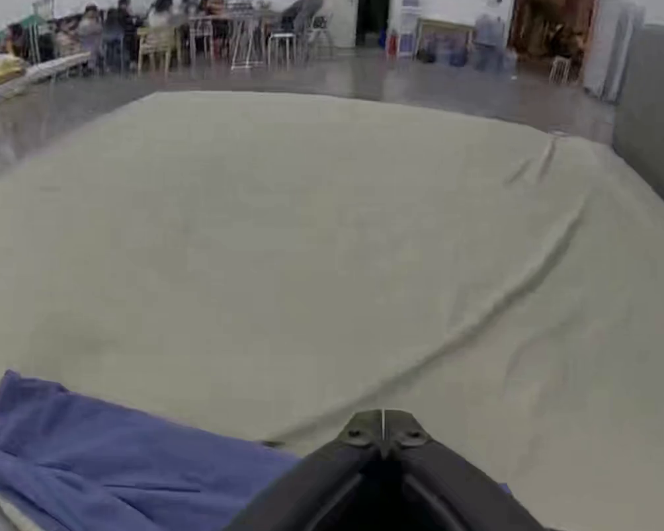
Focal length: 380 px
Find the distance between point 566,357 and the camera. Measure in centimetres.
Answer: 41.5 centimeters
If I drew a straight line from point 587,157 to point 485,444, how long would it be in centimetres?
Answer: 109.4 centimeters
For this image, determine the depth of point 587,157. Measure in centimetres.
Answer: 100.3 centimeters
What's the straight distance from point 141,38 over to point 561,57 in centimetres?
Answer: 758.6 centimeters
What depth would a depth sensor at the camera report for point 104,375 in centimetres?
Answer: 39.5 centimeters
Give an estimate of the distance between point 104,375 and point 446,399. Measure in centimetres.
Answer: 40.1 centimeters
